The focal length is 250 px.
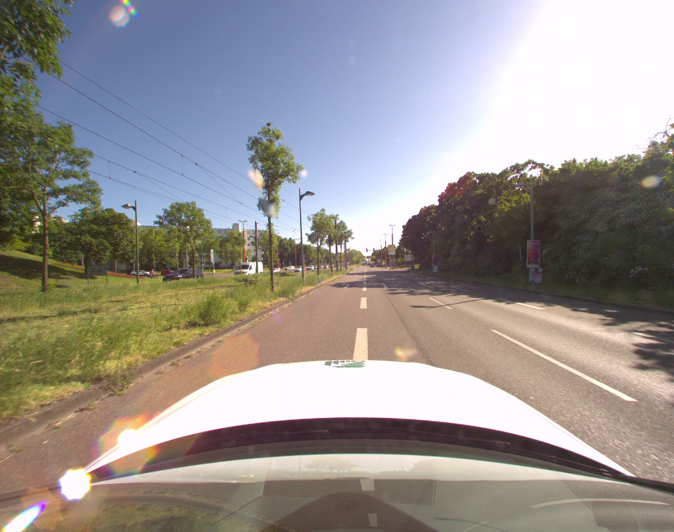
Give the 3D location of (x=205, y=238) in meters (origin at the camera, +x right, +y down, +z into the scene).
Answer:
(-14.06, -2.70, 26.08)

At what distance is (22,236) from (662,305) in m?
50.1

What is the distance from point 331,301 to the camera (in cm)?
1064

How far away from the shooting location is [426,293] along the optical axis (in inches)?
517

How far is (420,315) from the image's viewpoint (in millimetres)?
7512

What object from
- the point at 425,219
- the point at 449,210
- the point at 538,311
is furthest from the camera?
the point at 425,219

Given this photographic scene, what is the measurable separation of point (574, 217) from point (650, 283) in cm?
878

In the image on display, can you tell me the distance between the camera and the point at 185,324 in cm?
562

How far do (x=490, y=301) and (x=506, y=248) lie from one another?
18.5 m

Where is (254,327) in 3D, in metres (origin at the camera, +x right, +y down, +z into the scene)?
(-2.20, 1.57, 6.37)

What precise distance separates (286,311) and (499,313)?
6.71 m

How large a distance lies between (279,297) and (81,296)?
8532mm

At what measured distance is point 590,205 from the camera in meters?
16.7

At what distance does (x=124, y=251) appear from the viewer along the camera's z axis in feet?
101

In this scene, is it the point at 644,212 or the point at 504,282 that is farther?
the point at 504,282

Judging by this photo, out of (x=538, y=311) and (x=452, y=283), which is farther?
(x=452, y=283)

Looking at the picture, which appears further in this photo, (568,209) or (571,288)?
(568,209)

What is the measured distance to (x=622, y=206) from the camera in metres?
14.8

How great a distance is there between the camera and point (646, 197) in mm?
13354

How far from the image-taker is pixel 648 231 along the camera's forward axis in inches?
514

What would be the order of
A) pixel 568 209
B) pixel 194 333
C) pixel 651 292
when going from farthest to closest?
pixel 568 209 → pixel 651 292 → pixel 194 333

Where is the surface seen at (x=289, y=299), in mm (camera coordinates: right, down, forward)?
(-2149, 1429, 10322)

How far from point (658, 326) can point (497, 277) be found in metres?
15.0
